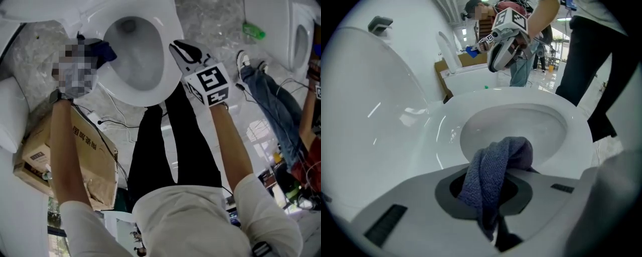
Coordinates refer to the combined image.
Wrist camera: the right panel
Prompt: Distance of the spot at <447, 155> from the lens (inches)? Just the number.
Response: 5.5

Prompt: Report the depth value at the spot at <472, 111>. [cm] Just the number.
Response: 24.0

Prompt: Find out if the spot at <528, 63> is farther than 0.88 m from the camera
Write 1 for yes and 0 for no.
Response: 0

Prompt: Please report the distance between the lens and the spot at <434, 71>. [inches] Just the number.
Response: 33.2

